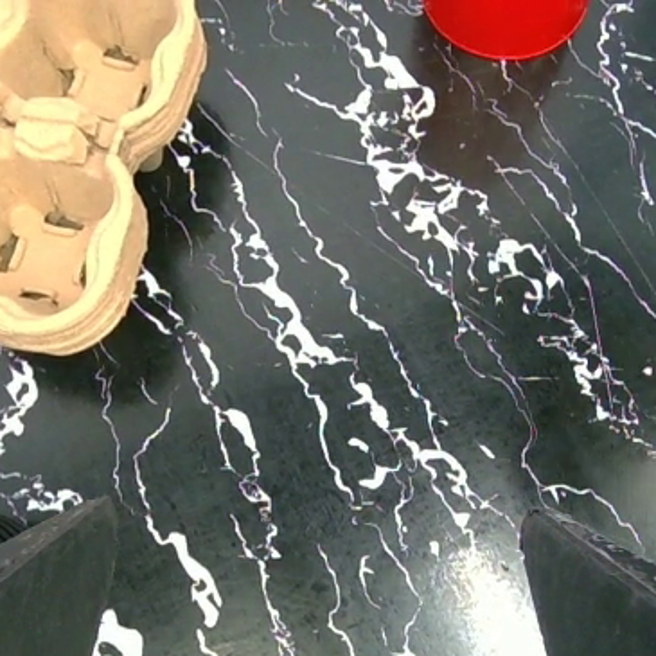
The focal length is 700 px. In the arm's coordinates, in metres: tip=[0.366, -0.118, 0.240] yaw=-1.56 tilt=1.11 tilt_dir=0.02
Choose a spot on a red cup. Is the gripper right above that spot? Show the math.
Red cup: pixel (495, 27)
Spot straight below the gripper: (331, 577)
Offset right in the picture ≈ 0.093 m
Offset up in the picture ≈ 0.317 m
Picture right, in the arm's axes = (cos(yaw), sin(yaw)) = (cos(-1.56), sin(-1.56)) = (0.011, -1.000)
Picture up, in the arm's axes = (-sin(yaw), cos(yaw)) = (1.000, 0.011)
Move = offset right * picture right + offset up * picture up = 0.093 * (0.011, -1.000) + 0.317 * (1.000, 0.011) = (0.318, -0.090) m
Goal = tip + move = (0.366, -0.118) + (0.318, -0.090) = (0.684, -0.208) m
Distance to move = sqrt(0.318^2 + (-0.090)^2) = 0.330 m
Lined up (within 0.02 m)? 0.330 >= 0.02, so no
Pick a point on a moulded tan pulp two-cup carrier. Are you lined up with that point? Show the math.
Moulded tan pulp two-cup carrier: pixel (27, 229)
Spot straight below the gripper: (331, 577)
Offset right in the picture ≈ -0.166 m
Offset up in the picture ≈ 0.182 m
Picture right, in the arm's axes = (cos(yaw), sin(yaw)) = (cos(-1.56), sin(-1.56)) = (0.011, -1.000)
Picture up, in the arm's axes = (-sin(yaw), cos(yaw)) = (1.000, 0.011)
Move = offset right * picture right + offset up * picture up = -0.166 * (0.011, -1.000) + 0.182 * (1.000, 0.011) = (0.180, 0.168) m
Goal = tip + move = (0.366, -0.118) + (0.180, 0.168) = (0.546, 0.050) m
Distance to move = sqrt(0.180^2 + 0.168^2) = 0.246 m
Lined up (within 0.02 m)? 0.246 >= 0.02, so no
